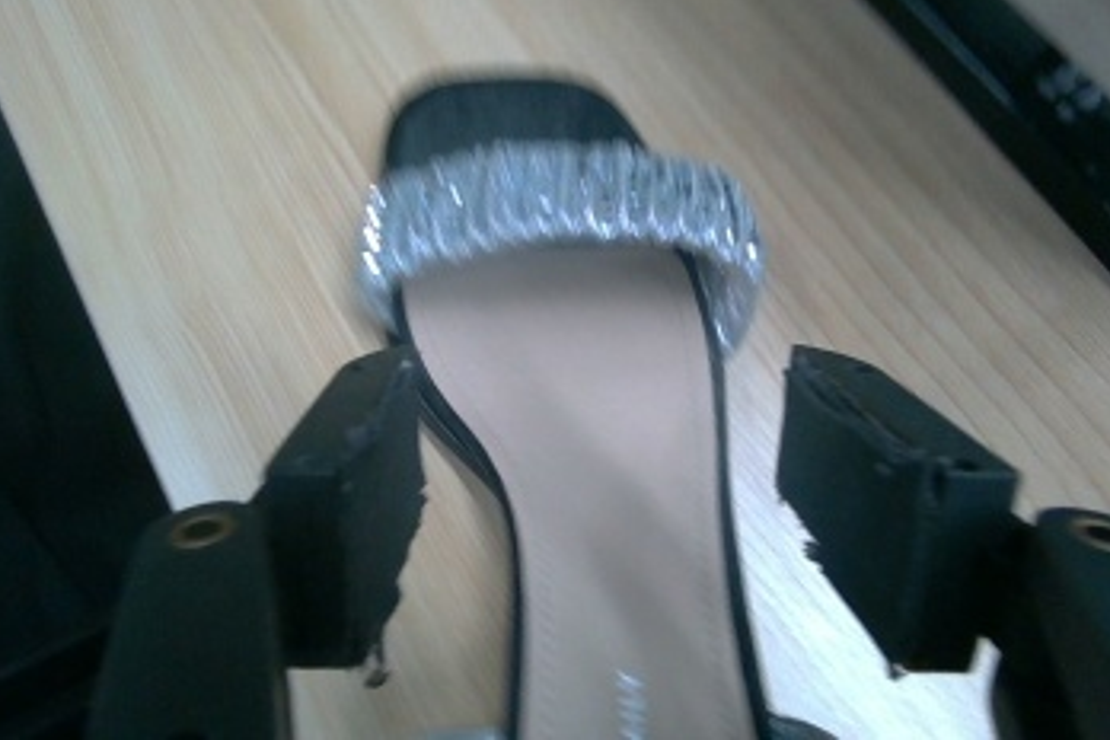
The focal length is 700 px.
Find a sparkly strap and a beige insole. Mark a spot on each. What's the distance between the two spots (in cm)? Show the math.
Sparkly strap: pixel (511, 196), depth ≈ 17.9 cm
Beige insole: pixel (559, 336), depth ≈ 19.6 cm
Gap in the image plane ≈ 3.8 cm
Depth gap = 19.6 − 17.9 = 1.7 cm
Total distance = √(gap in the image plane² + depth gap²) = √(3.8² + 1.7²) = 4.2 cm
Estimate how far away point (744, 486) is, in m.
0.184
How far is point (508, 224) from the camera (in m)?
0.179
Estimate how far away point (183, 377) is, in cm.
19.3
